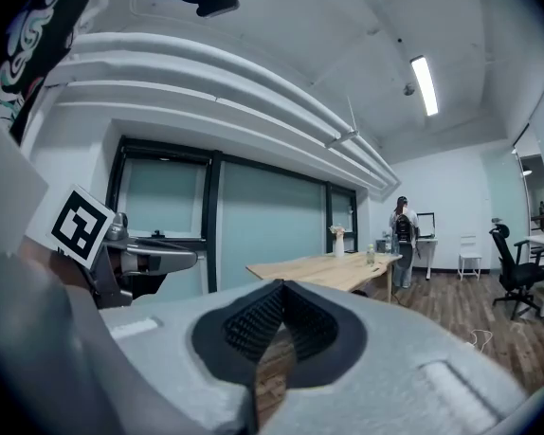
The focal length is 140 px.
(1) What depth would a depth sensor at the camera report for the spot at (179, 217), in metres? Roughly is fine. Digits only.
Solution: 1.3
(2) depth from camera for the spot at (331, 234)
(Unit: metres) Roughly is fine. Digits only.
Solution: 2.2
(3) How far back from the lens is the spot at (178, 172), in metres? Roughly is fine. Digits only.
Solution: 1.3
